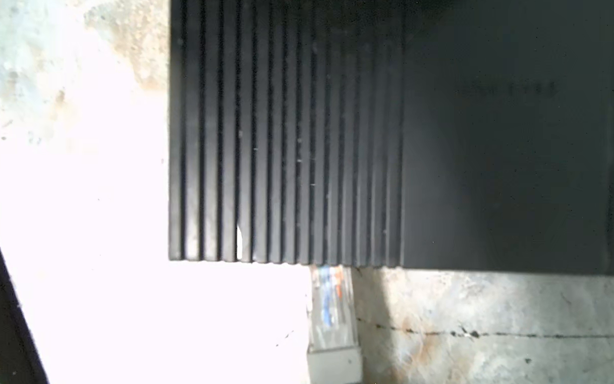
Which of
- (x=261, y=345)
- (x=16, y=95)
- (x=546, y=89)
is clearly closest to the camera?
(x=546, y=89)

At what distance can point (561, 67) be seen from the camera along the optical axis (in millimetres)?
67

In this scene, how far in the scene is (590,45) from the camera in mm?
66

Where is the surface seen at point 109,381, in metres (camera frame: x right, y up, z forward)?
(-0.061, -0.056, 0.111)

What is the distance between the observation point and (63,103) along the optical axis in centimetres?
11.7

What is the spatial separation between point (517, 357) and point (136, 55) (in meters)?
0.137

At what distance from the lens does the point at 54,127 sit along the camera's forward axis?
0.118m

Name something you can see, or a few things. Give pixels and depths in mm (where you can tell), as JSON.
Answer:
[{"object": "plug", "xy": [331, 312]}, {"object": "switch", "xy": [495, 95], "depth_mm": 70}]

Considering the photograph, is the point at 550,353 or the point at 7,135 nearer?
the point at 550,353

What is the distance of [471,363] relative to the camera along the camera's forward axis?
87 mm

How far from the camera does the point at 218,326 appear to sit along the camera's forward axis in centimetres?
10.4

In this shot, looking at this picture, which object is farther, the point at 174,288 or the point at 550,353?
the point at 174,288

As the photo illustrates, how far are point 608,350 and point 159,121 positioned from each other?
0.458ft

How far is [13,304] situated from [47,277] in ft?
0.062

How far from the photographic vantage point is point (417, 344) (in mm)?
90

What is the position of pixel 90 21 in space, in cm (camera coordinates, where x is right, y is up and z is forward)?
(-6.6, 4.9, 11.6)

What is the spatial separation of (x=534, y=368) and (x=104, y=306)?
0.128 m

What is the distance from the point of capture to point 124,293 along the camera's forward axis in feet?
0.363
